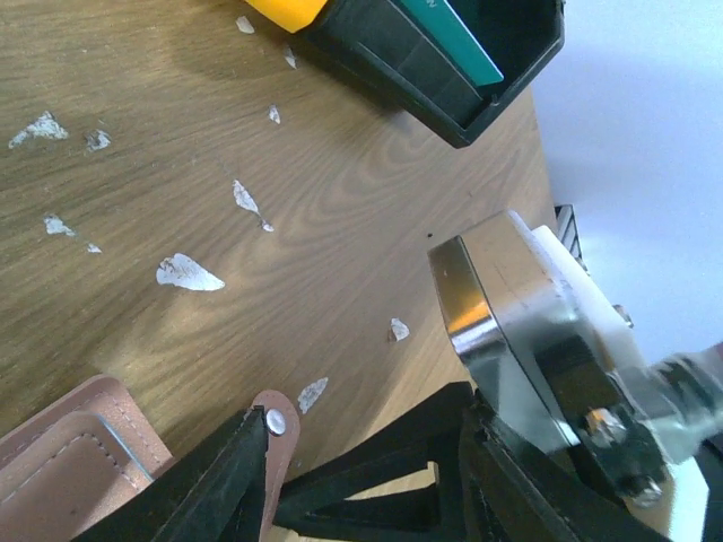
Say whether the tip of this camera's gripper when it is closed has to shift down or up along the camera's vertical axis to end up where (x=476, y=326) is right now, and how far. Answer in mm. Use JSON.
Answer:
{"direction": "up", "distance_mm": 25}

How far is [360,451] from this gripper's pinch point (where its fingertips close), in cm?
5.1

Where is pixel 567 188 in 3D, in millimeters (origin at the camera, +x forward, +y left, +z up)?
(531, -250, 106)

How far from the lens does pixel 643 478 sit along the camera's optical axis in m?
0.071

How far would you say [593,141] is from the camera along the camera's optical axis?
1.583ft

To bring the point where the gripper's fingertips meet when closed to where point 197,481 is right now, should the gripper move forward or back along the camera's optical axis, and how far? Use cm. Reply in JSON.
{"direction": "back", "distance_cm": 3.2}

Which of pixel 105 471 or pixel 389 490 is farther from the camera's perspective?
pixel 389 490

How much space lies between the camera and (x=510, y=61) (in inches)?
8.40

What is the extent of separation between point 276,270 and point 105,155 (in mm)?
66

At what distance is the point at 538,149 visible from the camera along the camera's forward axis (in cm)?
44.9

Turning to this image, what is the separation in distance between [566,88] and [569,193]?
0.128 m

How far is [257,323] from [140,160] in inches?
2.50

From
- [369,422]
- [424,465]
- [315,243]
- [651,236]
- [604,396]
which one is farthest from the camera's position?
[651,236]

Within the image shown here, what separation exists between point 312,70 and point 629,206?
46.7cm

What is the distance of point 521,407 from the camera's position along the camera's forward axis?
7.9 centimetres

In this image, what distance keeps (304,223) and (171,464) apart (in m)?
0.096

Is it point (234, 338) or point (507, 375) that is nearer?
point (507, 375)

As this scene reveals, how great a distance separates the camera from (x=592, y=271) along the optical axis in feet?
1.915

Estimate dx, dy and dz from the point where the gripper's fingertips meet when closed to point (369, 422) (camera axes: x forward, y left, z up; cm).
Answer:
(11.0, -0.4, -3.4)

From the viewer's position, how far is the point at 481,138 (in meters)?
0.329

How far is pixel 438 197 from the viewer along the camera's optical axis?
0.269m

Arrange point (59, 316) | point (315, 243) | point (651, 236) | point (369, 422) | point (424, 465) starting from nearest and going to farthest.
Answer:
point (59, 316), point (424, 465), point (315, 243), point (369, 422), point (651, 236)

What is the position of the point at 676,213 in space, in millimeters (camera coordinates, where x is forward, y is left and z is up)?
(489, -353, 69)

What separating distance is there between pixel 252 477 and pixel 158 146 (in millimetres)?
95

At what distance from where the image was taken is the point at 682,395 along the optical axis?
6.7cm

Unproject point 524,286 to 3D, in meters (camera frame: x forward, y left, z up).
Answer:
(0.080, -0.030, -0.002)

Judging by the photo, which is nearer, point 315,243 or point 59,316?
point 59,316
